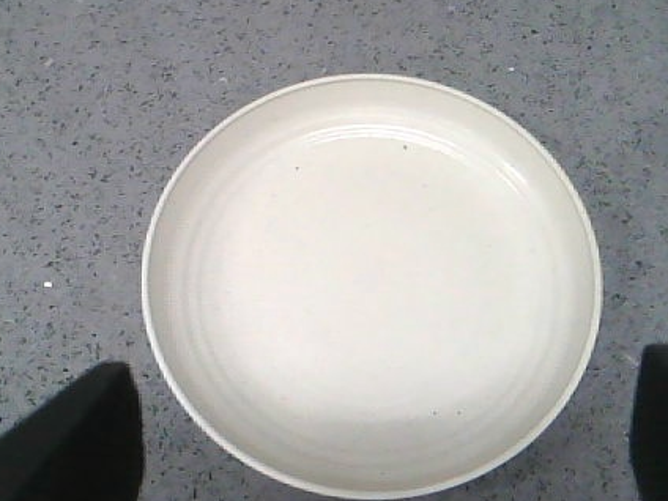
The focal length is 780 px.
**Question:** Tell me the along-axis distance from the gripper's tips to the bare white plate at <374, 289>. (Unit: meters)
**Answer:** Looks like 0.208m.

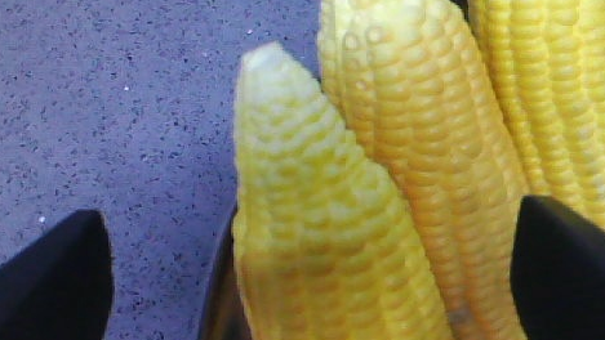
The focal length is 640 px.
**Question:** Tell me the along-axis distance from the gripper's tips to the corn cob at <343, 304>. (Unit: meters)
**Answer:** Looks like 0.007m.

